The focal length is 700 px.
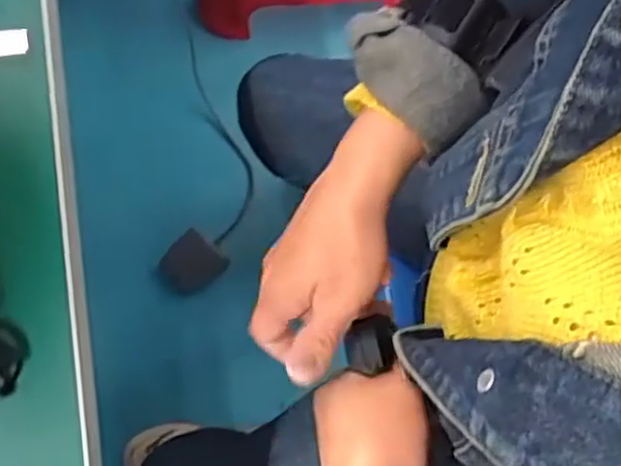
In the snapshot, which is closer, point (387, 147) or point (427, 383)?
point (427, 383)

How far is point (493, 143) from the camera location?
0.272 meters

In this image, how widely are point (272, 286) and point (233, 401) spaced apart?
73.7 cm

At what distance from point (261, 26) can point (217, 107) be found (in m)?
0.210

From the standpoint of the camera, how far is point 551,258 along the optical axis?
0.241 meters

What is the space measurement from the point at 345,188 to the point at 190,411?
2.605 ft

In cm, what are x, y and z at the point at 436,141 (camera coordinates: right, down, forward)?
(6.5, -4.7, 36.1)

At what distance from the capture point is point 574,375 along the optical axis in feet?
0.635

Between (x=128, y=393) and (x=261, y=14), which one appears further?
(x=261, y=14)

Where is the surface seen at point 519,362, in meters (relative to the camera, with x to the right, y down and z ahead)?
(0.065, 0.040, 0.217)

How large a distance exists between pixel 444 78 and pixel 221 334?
0.809 meters

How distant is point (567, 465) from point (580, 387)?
0.021 metres

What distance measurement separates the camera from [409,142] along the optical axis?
1.155 feet

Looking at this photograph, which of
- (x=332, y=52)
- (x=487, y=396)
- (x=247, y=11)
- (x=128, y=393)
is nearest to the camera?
(x=487, y=396)

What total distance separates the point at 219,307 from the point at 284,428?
574mm

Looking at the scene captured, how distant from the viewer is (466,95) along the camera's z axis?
35.2 centimetres

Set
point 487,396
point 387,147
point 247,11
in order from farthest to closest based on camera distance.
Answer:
point 247,11 → point 387,147 → point 487,396

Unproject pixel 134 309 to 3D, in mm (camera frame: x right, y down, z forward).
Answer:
(-267, 117, 1072)

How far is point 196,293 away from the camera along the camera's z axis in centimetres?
109.9

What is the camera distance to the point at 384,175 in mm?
348

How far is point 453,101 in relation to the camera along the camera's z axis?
35.0 cm

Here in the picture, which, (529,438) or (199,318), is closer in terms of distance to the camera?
(529,438)

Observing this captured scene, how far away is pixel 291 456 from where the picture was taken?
1.687 ft
